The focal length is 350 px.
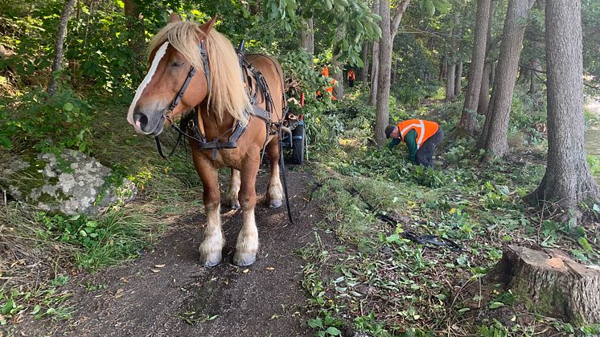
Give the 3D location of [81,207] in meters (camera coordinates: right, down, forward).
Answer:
(-2.25, 0.40, 3.61)

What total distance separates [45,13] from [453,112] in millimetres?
12583

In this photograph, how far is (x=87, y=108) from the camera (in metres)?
4.03

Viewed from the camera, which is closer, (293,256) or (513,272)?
(513,272)

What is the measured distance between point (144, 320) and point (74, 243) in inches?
49.5

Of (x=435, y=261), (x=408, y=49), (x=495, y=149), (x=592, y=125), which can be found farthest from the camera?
(x=408, y=49)

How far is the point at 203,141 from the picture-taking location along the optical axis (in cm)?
291

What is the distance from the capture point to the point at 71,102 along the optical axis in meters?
3.61

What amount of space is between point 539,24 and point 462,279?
6.99 metres

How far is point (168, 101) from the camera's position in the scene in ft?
7.84

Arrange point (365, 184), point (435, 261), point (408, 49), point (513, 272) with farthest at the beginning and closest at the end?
point (408, 49), point (365, 184), point (435, 261), point (513, 272)

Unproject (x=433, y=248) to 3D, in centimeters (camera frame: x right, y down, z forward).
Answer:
(132, 79, 344)

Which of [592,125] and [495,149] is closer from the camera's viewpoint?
[495,149]

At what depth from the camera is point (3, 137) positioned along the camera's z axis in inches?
122

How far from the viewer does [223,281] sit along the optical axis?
9.78ft

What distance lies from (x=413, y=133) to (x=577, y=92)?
8.92 ft

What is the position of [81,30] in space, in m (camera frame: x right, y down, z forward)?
(-3.00, -1.89, 4.81)

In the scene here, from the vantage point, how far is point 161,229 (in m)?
3.79

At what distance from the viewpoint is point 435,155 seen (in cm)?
820

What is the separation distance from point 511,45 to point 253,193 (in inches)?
249

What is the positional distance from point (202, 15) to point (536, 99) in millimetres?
12566

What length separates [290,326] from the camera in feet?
8.03

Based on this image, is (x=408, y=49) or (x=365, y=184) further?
(x=408, y=49)
